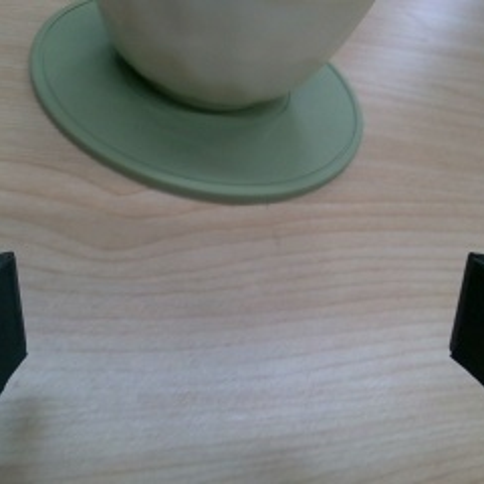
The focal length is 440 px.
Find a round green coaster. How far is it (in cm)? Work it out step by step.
Location: (253, 156)
Opposite edges: (31, 69), (352, 156)
Apparent span = √((352 − 31)² + (156 − 69)²) = 333 px
True span ≈ 14.3 cm
Distance from the camera = focal length × true span ÷ apparent span = 440 × 14.3 ÷ 333 = 18.9 cm
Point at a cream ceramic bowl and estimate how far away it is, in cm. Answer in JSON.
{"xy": [224, 53], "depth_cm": 15.2}
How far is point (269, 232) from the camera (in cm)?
16.2
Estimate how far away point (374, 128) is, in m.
0.219
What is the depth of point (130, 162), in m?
0.164
